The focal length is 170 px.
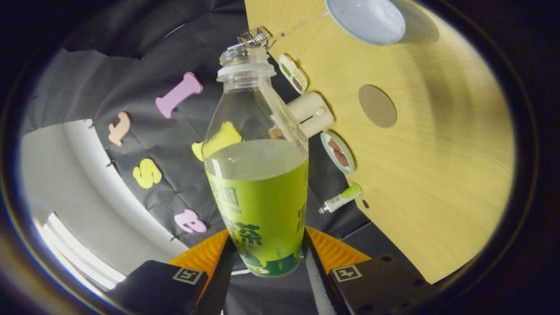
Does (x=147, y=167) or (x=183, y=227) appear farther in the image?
(x=183, y=227)

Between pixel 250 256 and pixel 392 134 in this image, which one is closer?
pixel 250 256

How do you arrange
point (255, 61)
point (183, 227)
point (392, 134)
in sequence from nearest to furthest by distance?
point (255, 61) → point (392, 134) → point (183, 227)

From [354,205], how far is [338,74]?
806 millimetres

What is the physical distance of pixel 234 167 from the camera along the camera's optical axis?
0.071 metres

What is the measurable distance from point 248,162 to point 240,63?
0.192 feet

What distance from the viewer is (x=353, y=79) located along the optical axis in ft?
1.072

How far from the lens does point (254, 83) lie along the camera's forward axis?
0.077 meters

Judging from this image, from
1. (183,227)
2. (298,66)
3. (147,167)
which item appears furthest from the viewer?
(183,227)

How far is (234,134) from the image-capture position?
0.238 ft

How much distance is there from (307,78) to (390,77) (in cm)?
40.8

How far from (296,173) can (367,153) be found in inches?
21.28

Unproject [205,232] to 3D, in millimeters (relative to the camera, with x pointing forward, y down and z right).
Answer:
(950, 594, -506)

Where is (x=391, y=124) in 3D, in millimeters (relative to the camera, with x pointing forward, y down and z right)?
(304, -84, 251)

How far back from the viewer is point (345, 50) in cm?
25.9

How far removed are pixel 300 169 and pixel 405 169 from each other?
15.64 inches

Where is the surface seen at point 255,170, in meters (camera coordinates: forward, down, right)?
(0.072, 0.007, -0.010)

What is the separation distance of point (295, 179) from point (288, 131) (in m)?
0.028

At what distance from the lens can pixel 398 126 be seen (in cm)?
28.1

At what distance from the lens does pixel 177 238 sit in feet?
3.135

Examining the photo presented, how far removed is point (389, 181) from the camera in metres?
0.463

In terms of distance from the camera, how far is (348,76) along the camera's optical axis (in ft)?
1.116

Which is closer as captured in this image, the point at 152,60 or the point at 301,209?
the point at 301,209
